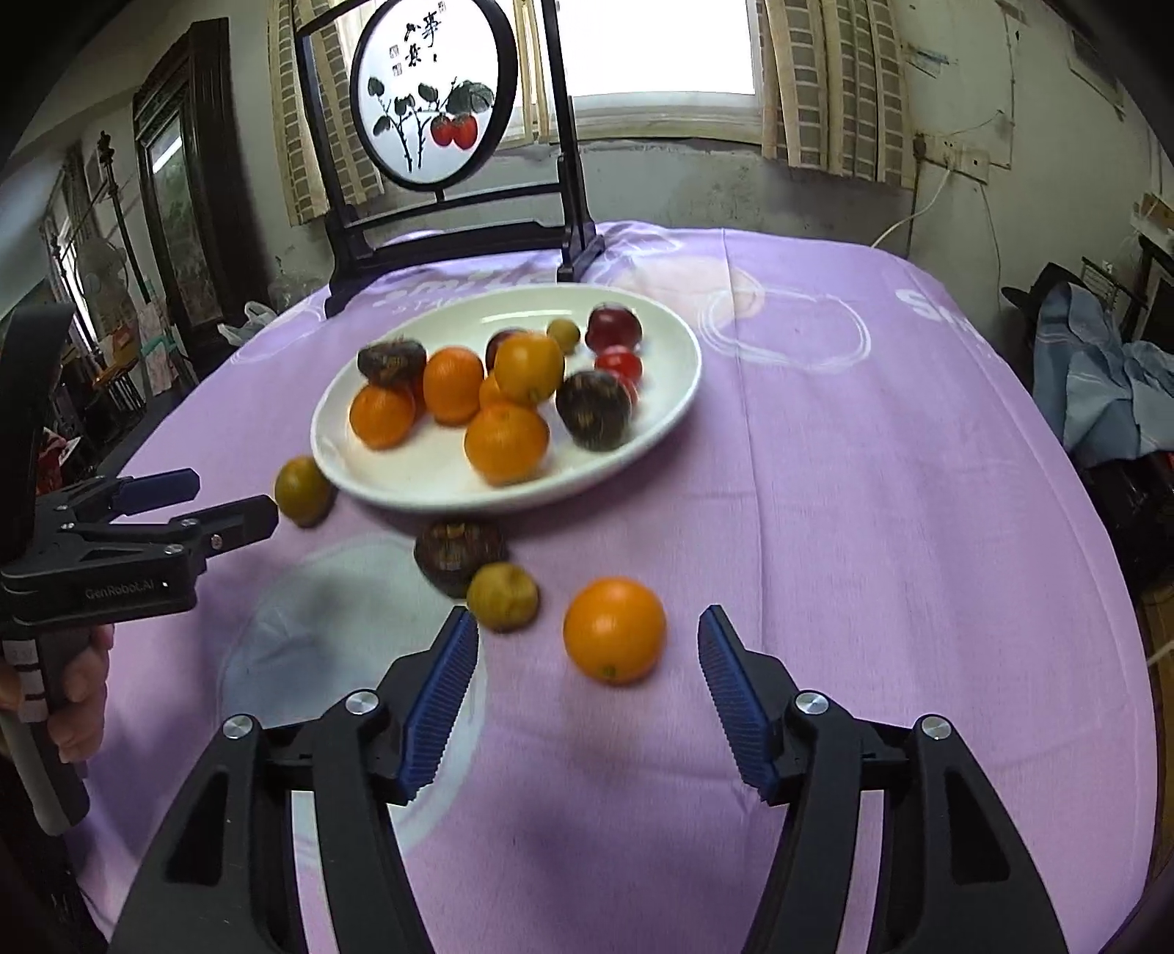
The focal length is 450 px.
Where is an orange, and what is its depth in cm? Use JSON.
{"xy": [613, 627], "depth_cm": 14.8}
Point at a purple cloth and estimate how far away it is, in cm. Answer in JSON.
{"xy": [862, 485], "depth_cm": 21.0}
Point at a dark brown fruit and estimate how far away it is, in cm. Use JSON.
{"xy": [593, 402], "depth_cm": 22.2}
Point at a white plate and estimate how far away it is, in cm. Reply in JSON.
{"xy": [425, 475], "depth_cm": 24.5}
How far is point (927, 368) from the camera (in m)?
0.272
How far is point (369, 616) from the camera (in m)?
0.194
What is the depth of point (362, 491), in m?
0.197
